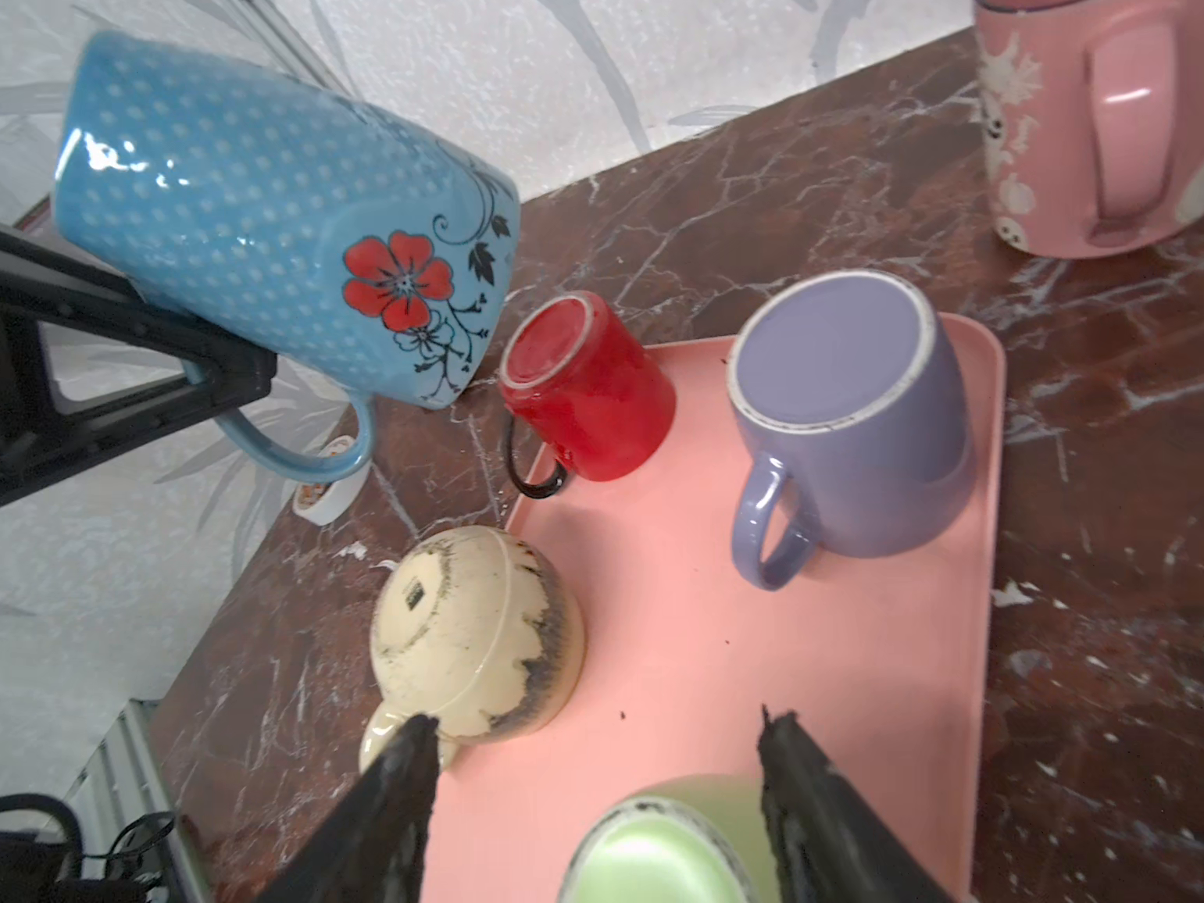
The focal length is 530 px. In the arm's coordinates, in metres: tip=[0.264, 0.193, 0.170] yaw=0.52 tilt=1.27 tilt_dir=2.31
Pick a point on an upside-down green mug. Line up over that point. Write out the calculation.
Upside-down green mug: at (665, 851)
Going straight down, the gripper lands at: (722, 796)
Error right in the picture: about -0.015 m
Error up in the picture: about -0.010 m
Picture right, in the arm's axes = (cos(yaw), sin(yaw)) = (cos(0.52), sin(0.52)) = (0.868, 0.497)
Picture up, in the arm's axes = (-sin(yaw), cos(yaw)) = (-0.497, 0.868)
Move = error right * picture right + error up * picture up = -0.015 * (0.868, 0.497) + (-0.010) * (-0.497, 0.868) = (-0.008, -0.016) m
New position = tip + move = (0.264, 0.193) + (-0.008, -0.016) = (0.256, 0.177) m
Length of the move = sqrt((-0.008)^2 + (-0.016)^2) = 0.018 m
Already lined up (within 0.02 m)? 0.018 < 0.02, so yes
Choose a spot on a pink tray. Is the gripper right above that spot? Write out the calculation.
Pink tray: at (876, 655)
Going straight down, the gripper lands at: (722, 796)
Error right in the picture: about 0.035 m
Error up in the picture: about 0.055 m
Picture right, in the arm's axes = (cos(yaw), sin(yaw)) = (cos(0.52), sin(0.52)) = (0.868, 0.497)
Picture up, in the arm's axes = (-sin(yaw), cos(yaw)) = (-0.497, 0.868)
Move = error right * picture right + error up * picture up = 0.035 * (0.868, 0.497) + 0.055 * (-0.497, 0.868) = (0.003, 0.065) m
New position = tip + move = (0.264, 0.193) + (0.003, 0.065) = (0.267, 0.258) m
Length of the move = sqrt(0.003^2 + 0.065^2) = 0.065 m
Lined up (within 0.02 m)? 0.065 >= 0.02, so no
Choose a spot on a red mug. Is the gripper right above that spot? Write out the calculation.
Red mug: at (593, 388)
Going straight down, the gripper lands at: (722, 796)
Error right in the picture: about -0.054 m
Error up in the picture: about 0.195 m
Picture right, in the arm's axes = (cos(yaw), sin(yaw)) = (cos(0.52), sin(0.52)) = (0.868, 0.497)
Picture up, in the arm's axes = (-sin(yaw), cos(yaw)) = (-0.497, 0.868)
Move = error right * picture right + error up * picture up = -0.054 * (0.868, 0.497) + 0.195 * (-0.497, 0.868) = (-0.144, 0.142) m
New position = tip + move = (0.264, 0.193) + (-0.144, 0.142) = (0.120, 0.335) m
Length of the move = sqrt((-0.144)^2 + 0.142^2) = 0.202 m
Lined up (within 0.02 m)? 0.202 >= 0.02, so no
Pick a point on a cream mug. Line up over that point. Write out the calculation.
Cream mug: at (480, 640)
Going straight down, the gripper lands at: (722, 796)
Error right in the picture: about -0.114 m
Error up in the picture: about 0.071 m
Picture right, in the arm's axes = (cos(yaw), sin(yaw)) = (cos(0.52), sin(0.52)) = (0.868, 0.497)
Picture up, in the arm's axes = (-sin(yaw), cos(yaw)) = (-0.497, 0.868)
Move = error right * picture right + error up * picture up = -0.114 * (0.868, 0.497) + 0.071 * (-0.497, 0.868) = (-0.134, 0.005) m
New position = tip + move = (0.264, 0.193) + (-0.134, 0.005) = (0.130, 0.198) m
Length of the move = sqrt((-0.134)^2 + 0.005^2) = 0.134 m
Already lined up (within 0.02 m)? 0.134 >= 0.02, so no
